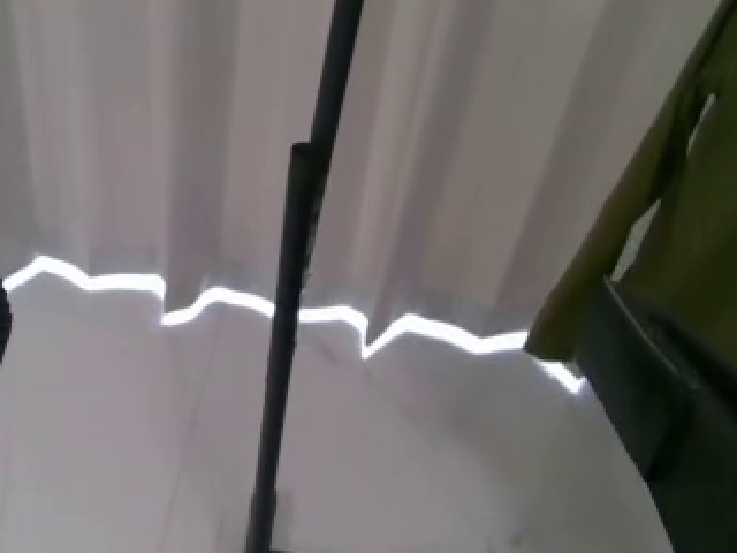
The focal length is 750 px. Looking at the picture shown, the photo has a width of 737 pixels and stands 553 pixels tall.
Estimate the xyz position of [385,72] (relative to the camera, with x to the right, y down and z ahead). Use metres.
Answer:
(0.024, -0.345, 1.322)

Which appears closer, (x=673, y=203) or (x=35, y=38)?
(x=673, y=203)

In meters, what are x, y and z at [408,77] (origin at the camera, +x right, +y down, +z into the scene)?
(0.062, -0.336, 1.323)

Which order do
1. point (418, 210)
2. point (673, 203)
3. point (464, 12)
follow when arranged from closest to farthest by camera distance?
1. point (673, 203)
2. point (464, 12)
3. point (418, 210)

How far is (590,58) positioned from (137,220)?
0.871 m

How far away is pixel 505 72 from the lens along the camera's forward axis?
1.315m

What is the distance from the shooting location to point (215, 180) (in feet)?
4.777

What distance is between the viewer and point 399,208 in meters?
1.468

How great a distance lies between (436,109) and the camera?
53.37 inches

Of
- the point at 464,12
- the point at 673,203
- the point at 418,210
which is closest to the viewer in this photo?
the point at 673,203

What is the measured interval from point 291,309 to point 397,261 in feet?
2.722

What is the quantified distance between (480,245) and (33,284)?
946 mm

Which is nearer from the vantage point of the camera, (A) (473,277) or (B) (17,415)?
(B) (17,415)

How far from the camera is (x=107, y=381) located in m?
1.380

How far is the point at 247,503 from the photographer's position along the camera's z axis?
122.9 cm

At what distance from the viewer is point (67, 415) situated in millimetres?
1294

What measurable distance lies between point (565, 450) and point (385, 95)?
735mm

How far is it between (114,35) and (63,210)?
1.383 feet

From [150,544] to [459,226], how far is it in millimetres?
823

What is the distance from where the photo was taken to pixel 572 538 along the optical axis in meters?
1.311

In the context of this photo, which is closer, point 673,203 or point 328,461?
point 673,203

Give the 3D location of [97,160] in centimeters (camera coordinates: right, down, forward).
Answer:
(-52.4, -22.9, 140.8)

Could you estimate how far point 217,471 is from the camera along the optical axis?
1.268 meters
